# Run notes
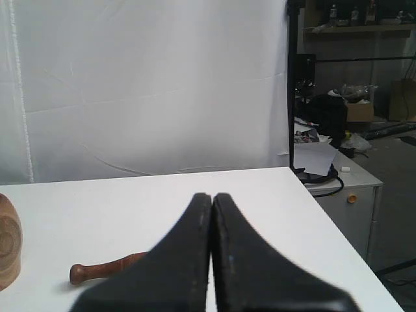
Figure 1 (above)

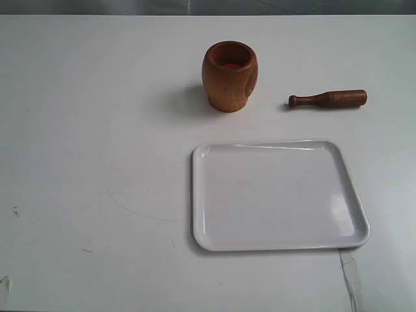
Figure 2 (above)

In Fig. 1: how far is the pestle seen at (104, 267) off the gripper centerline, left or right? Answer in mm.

Roughly 131 mm to the left for the pestle seen at (104, 267).

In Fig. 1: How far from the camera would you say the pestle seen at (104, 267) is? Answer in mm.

Roughly 414 mm.

